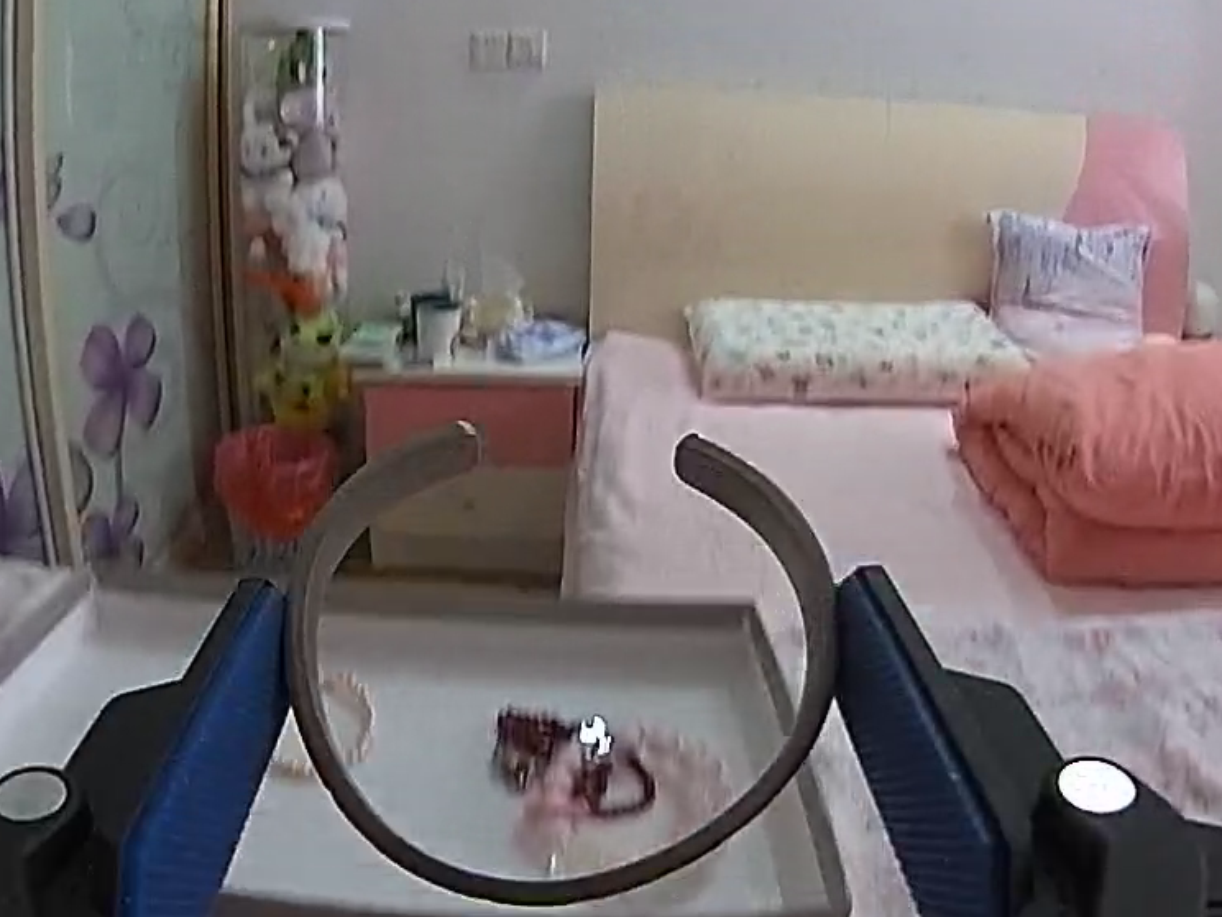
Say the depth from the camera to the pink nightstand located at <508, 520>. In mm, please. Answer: 2047
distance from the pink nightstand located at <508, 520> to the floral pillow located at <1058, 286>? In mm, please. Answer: 1296
